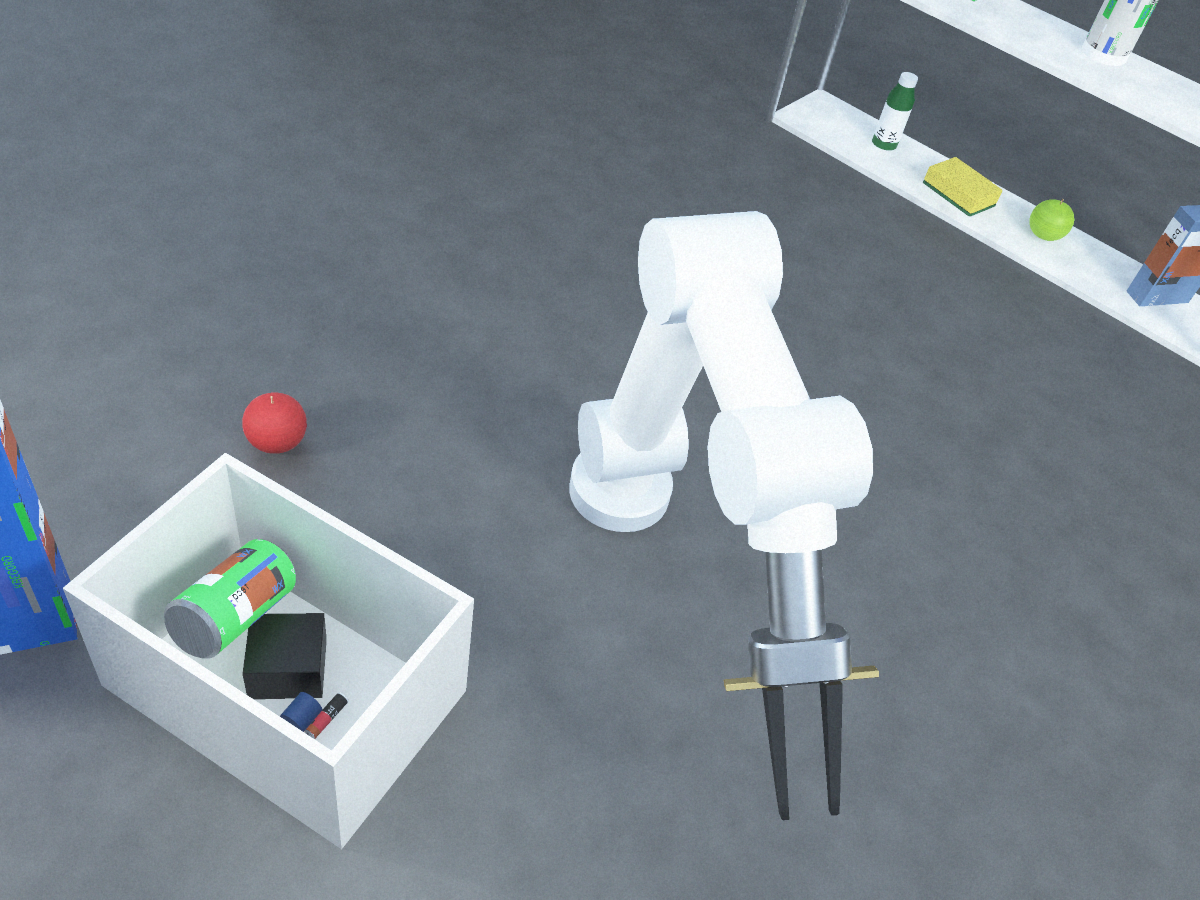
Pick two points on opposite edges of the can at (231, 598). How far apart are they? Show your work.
True size ≈ 6.4 cm
Endpoints: (210, 571), (251, 624)
Size in the image = √((251 - 210)² + (624 - 571)²) = 67 px
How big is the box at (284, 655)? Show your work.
True size ≈ 8.3 cm
Endpoints: (284, 614), (284, 698)
Size in the image = 698 - 614 = 84 px
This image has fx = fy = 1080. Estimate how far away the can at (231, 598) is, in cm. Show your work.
Distance = focal length × true size / size in the image = 1080 × 6.4 / 67 = 103.2 cm
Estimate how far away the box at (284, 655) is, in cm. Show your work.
Distance = focal length × true size / size in the image = 1080 × 8.3 / 84 = 106.7 cm
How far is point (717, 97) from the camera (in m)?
2.020
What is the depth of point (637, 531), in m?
1.304
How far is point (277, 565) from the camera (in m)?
1.080
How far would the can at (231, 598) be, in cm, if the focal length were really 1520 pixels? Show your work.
Distance = focal length × true size / size in the image = 1520 × 6.4 / 67 = 145.2 cm
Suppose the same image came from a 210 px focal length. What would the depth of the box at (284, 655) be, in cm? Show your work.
Distance = focal length × true size / size in the image = 210 × 8.3 / 84 = 20.8 cm
